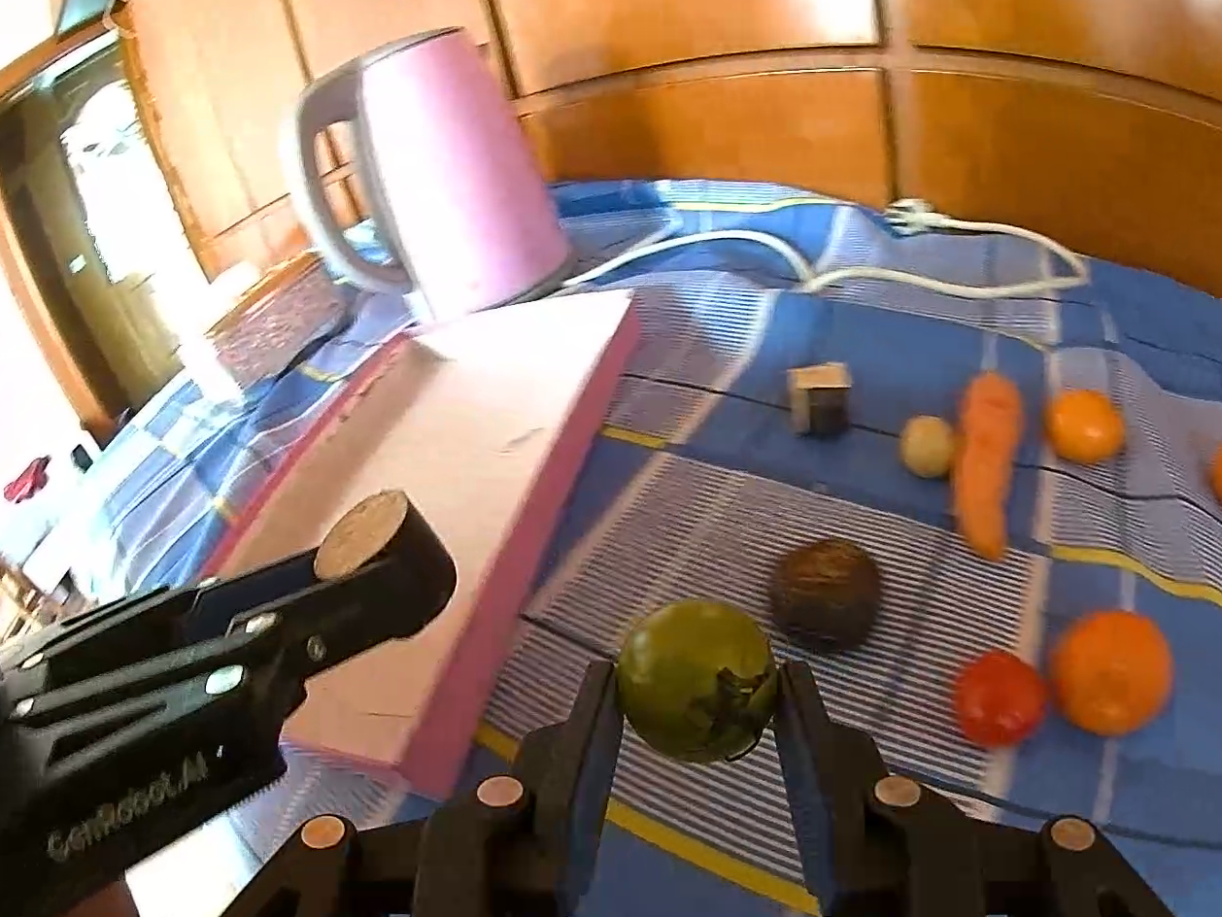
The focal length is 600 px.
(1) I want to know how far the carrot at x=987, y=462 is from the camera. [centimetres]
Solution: Approximately 22.4 cm.
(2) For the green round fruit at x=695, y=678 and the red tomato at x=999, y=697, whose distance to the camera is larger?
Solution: The red tomato is further away.
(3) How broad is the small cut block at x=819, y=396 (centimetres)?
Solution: roughly 2.8 cm
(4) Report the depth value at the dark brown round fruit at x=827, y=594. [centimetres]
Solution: 18.8 cm.
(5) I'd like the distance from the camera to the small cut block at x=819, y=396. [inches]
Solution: Close to 10.2 in.
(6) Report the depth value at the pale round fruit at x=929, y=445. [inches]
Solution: Roughly 9.4 in from the viewpoint.
